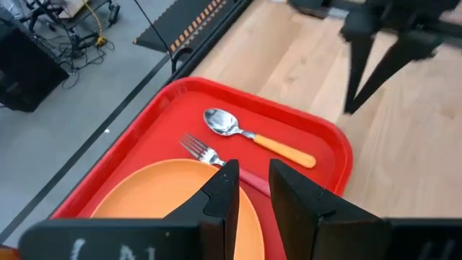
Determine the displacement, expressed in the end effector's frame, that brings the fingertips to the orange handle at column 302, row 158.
9.0 cm right; 9.7 cm down; 21.2 cm forward
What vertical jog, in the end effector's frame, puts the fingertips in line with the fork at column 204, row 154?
10.8 cm down
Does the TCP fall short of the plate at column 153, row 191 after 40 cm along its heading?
no
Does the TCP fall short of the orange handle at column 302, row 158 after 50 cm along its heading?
no
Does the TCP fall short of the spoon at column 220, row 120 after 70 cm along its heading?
no
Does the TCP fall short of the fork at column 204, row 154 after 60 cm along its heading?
no
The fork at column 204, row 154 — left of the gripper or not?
yes
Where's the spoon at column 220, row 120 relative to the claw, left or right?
left
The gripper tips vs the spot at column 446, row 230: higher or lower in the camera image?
higher
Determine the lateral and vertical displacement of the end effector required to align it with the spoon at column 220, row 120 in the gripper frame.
3.2 cm left; 6.1 cm down
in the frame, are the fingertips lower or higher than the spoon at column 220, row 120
lower
